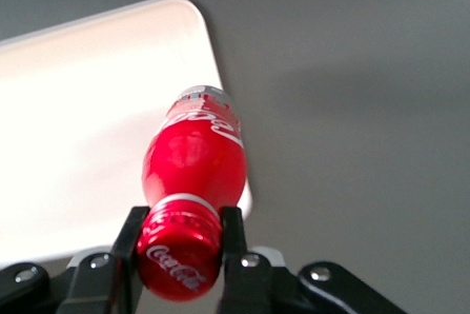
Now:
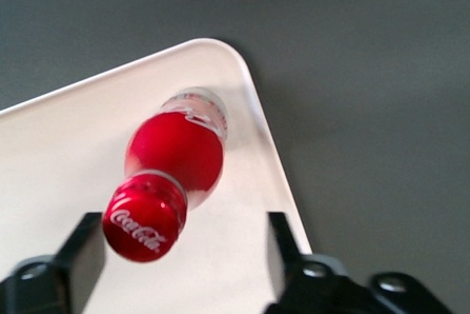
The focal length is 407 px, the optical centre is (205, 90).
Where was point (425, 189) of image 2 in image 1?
[326, 122]
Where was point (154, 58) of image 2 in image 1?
[140, 10]
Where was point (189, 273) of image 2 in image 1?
hidden
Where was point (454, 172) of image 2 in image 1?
[348, 112]
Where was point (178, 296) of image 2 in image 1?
hidden
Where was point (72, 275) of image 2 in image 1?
on the gripper
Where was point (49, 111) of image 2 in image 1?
[65, 41]
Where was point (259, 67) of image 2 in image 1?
[214, 24]
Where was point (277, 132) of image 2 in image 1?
[223, 71]
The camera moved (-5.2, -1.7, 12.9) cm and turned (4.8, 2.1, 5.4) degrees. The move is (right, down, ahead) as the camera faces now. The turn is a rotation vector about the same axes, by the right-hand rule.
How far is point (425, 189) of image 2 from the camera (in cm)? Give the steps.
Same point in image 1: (326, 122)
Lens distortion: small
With the camera's turn undone = (326, 122) rotated by (-4.8, -2.1, -5.4) degrees = (315, 145)
Disparity in x = 315 - 425 = -110 px
Pixels from centre = 315 - 205 = 110 px
Depth = (focal length × move right - pixels from centre × move ahead) / disparity = (407 × (-5.2) - 110 × 12.9) / (-110) = (-2116.4 - 1419) / (-110) = -3535.4 / (-110) = 32.1 cm
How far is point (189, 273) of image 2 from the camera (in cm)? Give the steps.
Same point in image 1: hidden, so can't triangulate
Depth by eye ≈ 33.2 cm
